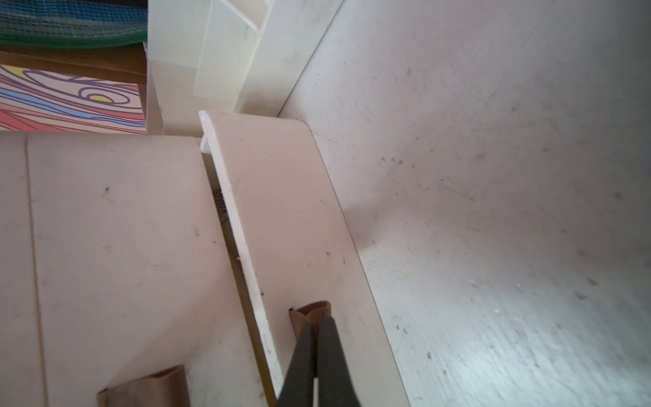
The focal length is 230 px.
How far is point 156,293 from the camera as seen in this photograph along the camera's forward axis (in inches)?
4.31

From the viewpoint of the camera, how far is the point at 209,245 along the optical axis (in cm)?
13.0

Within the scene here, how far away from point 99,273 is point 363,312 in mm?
137

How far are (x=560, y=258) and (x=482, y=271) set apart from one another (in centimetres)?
2.6

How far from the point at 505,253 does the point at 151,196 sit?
174mm

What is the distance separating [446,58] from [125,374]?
19.0 centimetres

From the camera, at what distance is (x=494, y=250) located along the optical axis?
101mm

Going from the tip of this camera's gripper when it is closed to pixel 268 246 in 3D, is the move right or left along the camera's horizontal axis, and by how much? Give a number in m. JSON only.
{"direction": "left", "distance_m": 0.026}

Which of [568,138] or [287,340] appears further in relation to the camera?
[287,340]

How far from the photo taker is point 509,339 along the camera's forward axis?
10.0 centimetres

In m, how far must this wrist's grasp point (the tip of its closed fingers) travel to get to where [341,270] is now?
0.051

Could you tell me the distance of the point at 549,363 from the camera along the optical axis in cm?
9.1

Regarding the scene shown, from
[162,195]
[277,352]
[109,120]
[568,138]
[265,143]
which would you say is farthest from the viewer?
[109,120]

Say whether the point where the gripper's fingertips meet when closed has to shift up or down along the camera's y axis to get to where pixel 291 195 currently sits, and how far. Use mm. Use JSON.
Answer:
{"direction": "up", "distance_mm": 55}

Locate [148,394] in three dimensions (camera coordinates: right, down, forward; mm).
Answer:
(-65, 70, 89)

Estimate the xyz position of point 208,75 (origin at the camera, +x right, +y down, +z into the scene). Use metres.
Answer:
(-0.085, -0.096, 0.183)

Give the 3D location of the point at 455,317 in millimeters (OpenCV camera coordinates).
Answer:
(72, 55, 116)

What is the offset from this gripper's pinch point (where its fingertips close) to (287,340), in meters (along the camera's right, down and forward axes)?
(-0.014, 0.010, 0.013)

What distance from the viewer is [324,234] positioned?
14.6 centimetres

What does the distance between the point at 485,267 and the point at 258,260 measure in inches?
4.22

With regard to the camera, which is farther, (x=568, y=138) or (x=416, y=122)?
(x=416, y=122)

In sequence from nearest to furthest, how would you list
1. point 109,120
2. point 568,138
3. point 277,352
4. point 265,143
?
point 568,138, point 277,352, point 265,143, point 109,120

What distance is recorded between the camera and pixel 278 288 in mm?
115

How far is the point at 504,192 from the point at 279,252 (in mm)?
107

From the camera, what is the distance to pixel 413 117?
0.120 metres

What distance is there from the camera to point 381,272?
146 millimetres

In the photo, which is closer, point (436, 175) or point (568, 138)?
point (568, 138)
